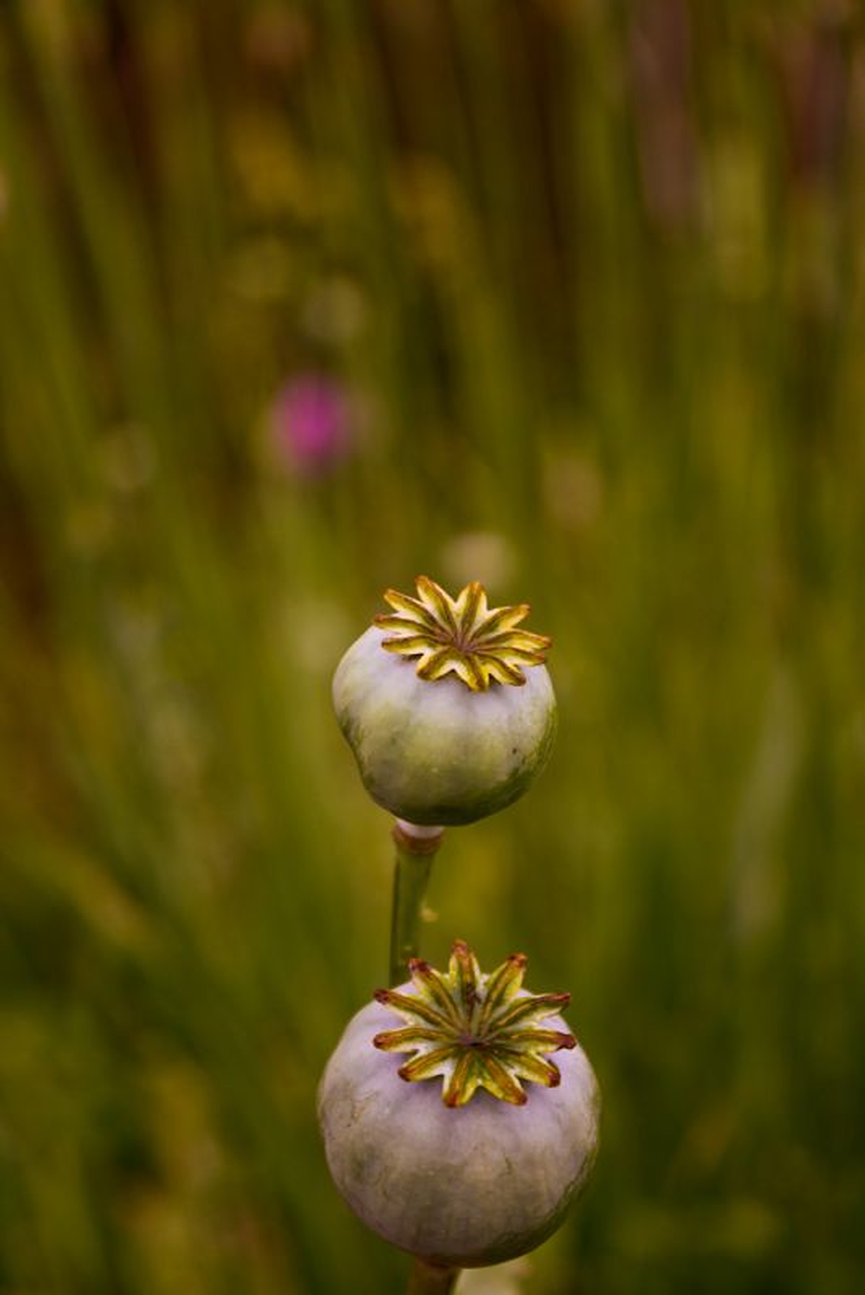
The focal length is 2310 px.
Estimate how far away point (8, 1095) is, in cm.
65.0
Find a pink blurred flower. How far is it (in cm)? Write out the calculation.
Location: (313, 423)
Edges: (311, 475), (315, 374)
Apparent size = sqrt((315 - 311)**2 + (475 - 374)**2) = 101 px
Physical size ~ 3.7 cm
Distance = focal length * physical size / apparent size = 2310 * 3.7 / 101 = 84.6 cm
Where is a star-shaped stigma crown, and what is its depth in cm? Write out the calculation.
Location: (475, 1028)
Edges: (376, 997), (574, 1046)
Apparent size = sqrt((574 - 376)**2 + (1046 - 997)**2) = 204 px
Physical size ~ 2.5 cm
Distance = focal length * physical size / apparent size = 2310 * 2.5 / 204 = 28.3 cm
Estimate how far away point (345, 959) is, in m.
0.636
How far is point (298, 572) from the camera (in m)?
0.837
